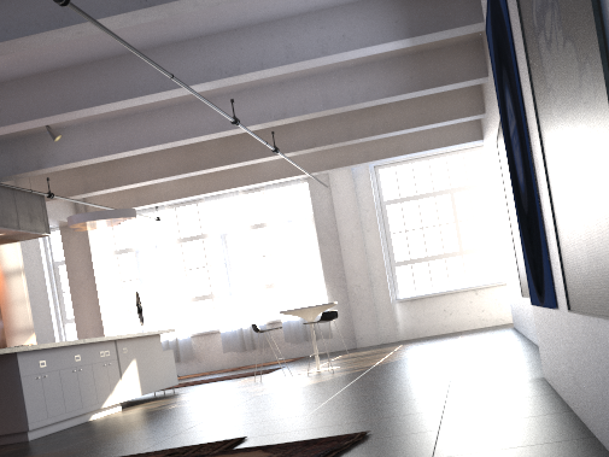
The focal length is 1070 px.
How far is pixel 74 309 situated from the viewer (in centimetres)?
2072

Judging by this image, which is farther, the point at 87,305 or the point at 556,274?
the point at 87,305

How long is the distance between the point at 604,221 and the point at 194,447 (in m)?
4.35

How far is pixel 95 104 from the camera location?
39.0 feet

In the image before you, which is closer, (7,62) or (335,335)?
(7,62)

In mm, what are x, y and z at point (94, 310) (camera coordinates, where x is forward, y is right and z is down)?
(20661, -4104, 1597)

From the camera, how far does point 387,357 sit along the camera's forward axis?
16.1 meters

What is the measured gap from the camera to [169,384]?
51.2ft

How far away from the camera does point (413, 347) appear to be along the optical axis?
18.1 meters

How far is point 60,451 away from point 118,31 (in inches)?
177

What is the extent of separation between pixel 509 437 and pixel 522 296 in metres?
9.24

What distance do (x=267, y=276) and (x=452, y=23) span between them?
40.9ft

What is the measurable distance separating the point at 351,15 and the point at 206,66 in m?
1.63

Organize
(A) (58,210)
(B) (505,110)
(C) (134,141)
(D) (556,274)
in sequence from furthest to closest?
1. (A) (58,210)
2. (C) (134,141)
3. (B) (505,110)
4. (D) (556,274)

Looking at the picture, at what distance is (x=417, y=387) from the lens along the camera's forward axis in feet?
30.9

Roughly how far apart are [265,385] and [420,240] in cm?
967

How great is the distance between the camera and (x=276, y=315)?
75.8 feet

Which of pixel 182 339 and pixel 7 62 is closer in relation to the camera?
pixel 7 62

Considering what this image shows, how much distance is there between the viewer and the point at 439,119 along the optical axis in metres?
17.1

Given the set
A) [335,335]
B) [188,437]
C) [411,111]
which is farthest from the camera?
[335,335]

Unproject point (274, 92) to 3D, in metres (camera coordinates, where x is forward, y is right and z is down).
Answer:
(14.58, -0.42, -1.82)

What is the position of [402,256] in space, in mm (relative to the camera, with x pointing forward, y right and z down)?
(22946, 2073, 603)

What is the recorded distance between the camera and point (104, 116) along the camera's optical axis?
14.7 metres
